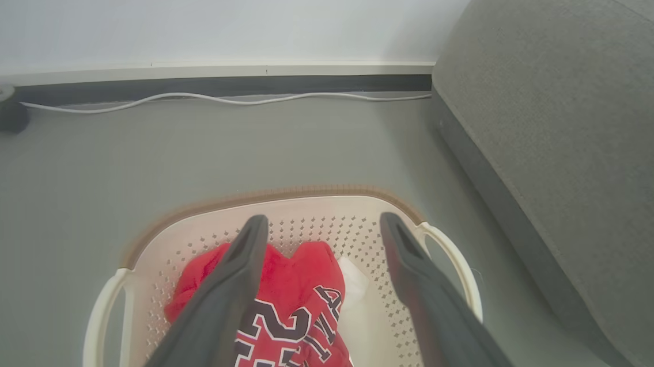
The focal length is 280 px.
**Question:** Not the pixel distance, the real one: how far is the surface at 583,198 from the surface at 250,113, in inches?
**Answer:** 22.0 inches

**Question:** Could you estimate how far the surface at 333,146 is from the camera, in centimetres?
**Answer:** 57.2 centimetres

